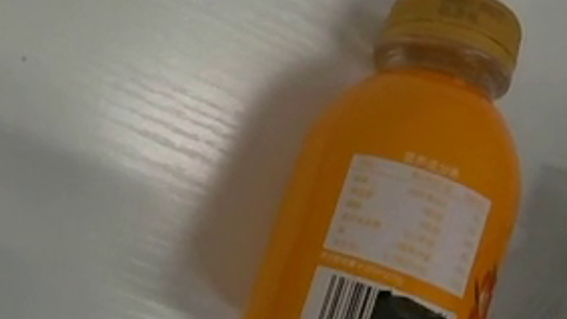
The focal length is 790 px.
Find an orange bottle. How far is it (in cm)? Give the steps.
Location: (403, 195)
Endpoints: (303, 149), (514, 219)
Span in the image = √((514 - 303)² + (219 - 149)²) = 222 px
Actual span ≈ 5.9 cm
Depth = focal length · actual span / span in the image = 790 · 5.9 / 222 = 21.0 cm
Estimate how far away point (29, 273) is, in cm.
24.0
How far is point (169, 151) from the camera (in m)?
0.244
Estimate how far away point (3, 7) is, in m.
0.226
